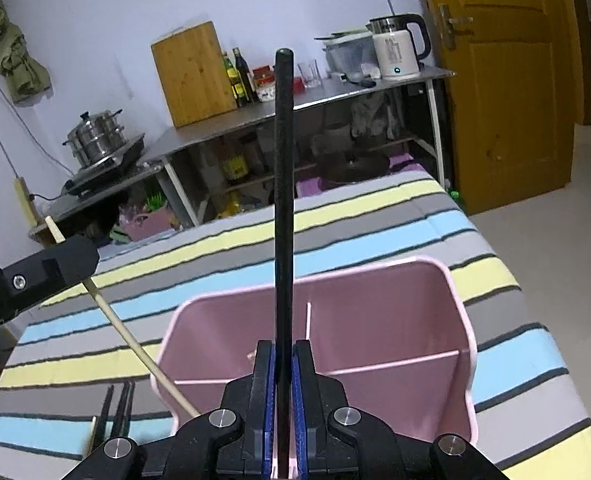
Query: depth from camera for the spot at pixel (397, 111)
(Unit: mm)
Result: 1428 millimeters
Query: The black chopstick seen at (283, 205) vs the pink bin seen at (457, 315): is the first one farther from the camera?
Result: nope
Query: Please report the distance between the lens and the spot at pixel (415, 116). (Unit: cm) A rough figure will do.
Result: 139 centimeters
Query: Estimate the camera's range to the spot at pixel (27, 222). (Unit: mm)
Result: 1156 millimeters
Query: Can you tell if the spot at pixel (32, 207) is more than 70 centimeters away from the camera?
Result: yep
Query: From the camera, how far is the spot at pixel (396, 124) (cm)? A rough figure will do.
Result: 146 centimeters
